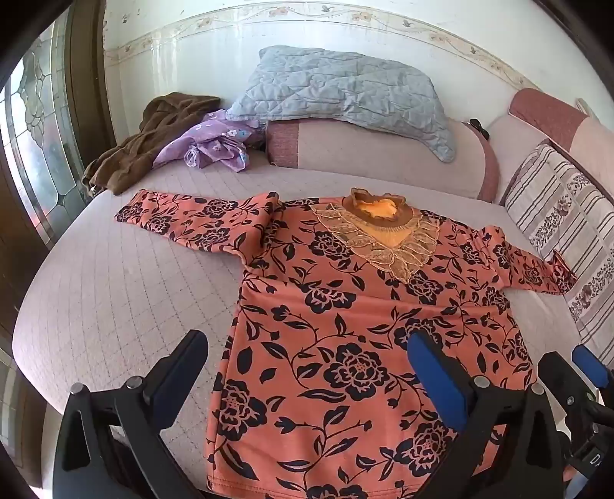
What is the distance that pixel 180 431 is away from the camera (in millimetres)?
184

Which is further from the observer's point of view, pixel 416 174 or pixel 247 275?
pixel 416 174

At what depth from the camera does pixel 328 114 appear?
0.604 meters

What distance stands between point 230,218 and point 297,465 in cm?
40.9

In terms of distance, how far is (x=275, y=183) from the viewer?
23.78 inches

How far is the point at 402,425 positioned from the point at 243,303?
0.254 m

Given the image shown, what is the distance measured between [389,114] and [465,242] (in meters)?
0.425

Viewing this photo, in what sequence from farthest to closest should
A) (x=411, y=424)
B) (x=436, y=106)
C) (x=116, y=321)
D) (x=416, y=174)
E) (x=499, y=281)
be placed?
(x=416, y=174) → (x=436, y=106) → (x=499, y=281) → (x=116, y=321) → (x=411, y=424)

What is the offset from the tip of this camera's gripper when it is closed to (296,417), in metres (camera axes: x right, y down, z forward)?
(-0.012, 0.129, 0.081)

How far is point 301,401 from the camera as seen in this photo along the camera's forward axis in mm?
225

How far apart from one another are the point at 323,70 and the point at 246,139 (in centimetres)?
35.0

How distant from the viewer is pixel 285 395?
0.228 metres

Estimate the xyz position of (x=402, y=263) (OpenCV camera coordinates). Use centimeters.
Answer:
(17.0, 0.1, 39.8)

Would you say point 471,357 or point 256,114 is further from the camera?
point 256,114

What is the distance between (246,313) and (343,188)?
454 mm

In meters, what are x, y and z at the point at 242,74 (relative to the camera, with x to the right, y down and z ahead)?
(-0.303, -0.877, 0.806)

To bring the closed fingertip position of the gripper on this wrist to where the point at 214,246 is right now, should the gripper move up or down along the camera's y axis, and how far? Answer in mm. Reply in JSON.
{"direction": "up", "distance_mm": 60}

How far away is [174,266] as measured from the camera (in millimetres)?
348

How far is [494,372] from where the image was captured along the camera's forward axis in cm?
24.5

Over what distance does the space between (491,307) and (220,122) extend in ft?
2.877

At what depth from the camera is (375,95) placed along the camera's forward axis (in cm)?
55.0

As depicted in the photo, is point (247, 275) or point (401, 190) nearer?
point (247, 275)

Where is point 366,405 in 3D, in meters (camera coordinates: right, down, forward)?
(0.067, 0.161, 0.225)

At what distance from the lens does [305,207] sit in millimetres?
485

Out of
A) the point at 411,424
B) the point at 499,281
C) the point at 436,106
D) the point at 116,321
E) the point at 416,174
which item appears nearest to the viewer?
the point at 411,424

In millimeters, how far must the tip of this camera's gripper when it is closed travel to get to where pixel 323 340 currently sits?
166

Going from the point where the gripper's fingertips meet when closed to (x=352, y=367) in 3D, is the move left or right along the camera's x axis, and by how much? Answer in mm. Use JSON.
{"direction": "right", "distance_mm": 55}
